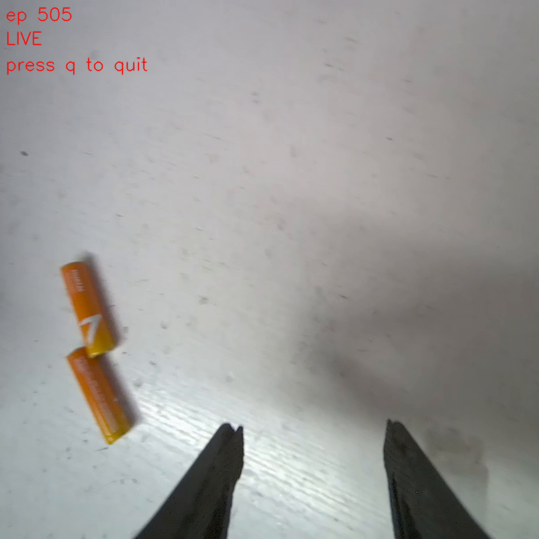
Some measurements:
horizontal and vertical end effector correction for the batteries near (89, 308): Left 10 cm; up 1 cm.
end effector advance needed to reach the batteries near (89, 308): 6 cm.
